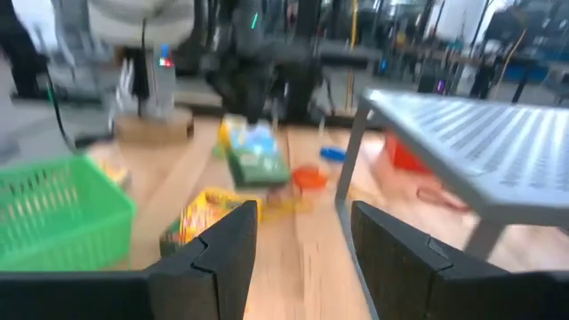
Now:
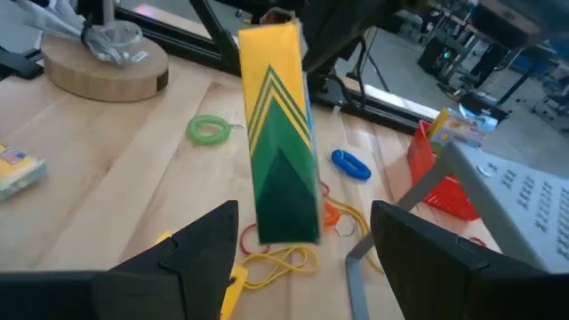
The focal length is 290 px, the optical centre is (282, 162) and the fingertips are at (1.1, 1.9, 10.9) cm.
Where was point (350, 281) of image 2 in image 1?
[339, 211]
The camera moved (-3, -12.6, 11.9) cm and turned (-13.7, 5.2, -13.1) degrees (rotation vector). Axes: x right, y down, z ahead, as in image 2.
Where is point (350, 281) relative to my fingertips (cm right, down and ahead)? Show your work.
In image 1: (339, 211)
Lens distortion: small
Corrected for the turn = (339, 211) rotated by (13.7, -5.2, 13.1) degrees = (307, 150)
Shift in y = 150 - 281 = -131 px
Pixels from centre = 150 - 162 = -12 px
Depth = (focal length * move down - pixels from centre * move ahead) / shift = (290 * (-12.6) - (-12) * 11.9) / (-131) = (-3654 - (-142.8)) / (-131) = -3511.2 / (-131) = 26.8 cm
Right of the camera ~ 6.4 cm
Down from the camera ~ 11.1 cm
From the fingertips = (right, down, depth) - fingertips = (6.4, 11.1, 26.8) - (1.1, 1.9, 10.9) = (5.3, 9.2, 15.9) cm
Would closing now pinch that exact spot? no
